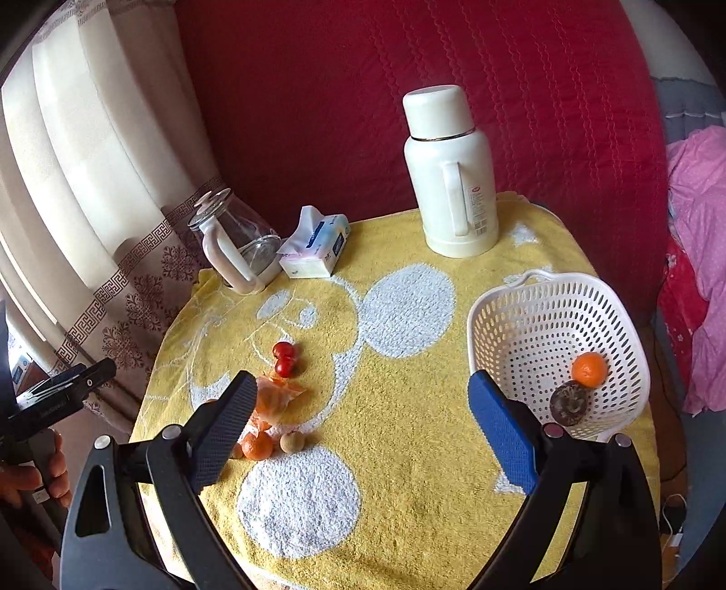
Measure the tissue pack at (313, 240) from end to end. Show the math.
True span ≈ 12.9 cm
Edges: (297, 278), (325, 216)
Span in pixels = √((325 - 297)² + (278 - 216)²) = 68 px
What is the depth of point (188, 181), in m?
0.812
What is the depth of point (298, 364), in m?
0.369
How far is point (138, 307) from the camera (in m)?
0.598
